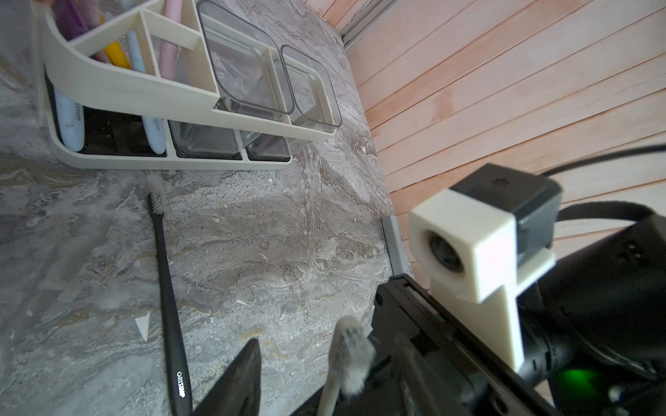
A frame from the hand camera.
In the wrist camera image, the vertical offset of the black toothbrush @ (179, 386) from the gripper's pointing line is 113 millimeters down.
The straight-line distance between the gripper tips and the pink toothbrush @ (169, 49) is 188 millimeters.
The remaining forward travel before the fingers are even with the black toothbrush @ (179, 386) is 46 millimeters.
